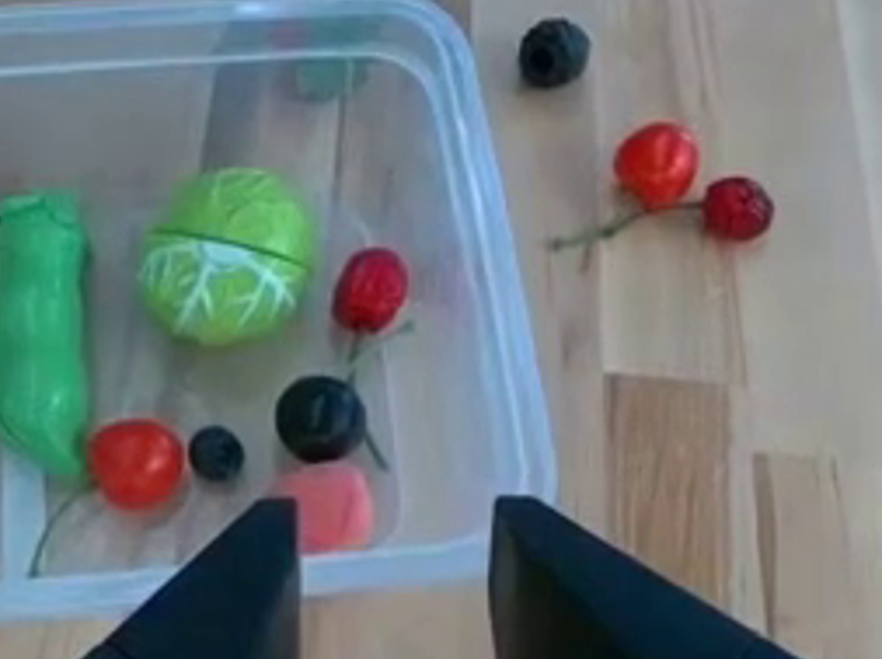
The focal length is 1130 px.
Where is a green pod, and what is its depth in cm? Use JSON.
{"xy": [33, 332], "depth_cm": 31.5}
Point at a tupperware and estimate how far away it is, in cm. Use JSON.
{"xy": [172, 468], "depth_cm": 31.4}
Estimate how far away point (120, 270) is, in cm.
35.5
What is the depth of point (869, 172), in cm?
38.6
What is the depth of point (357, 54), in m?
0.363
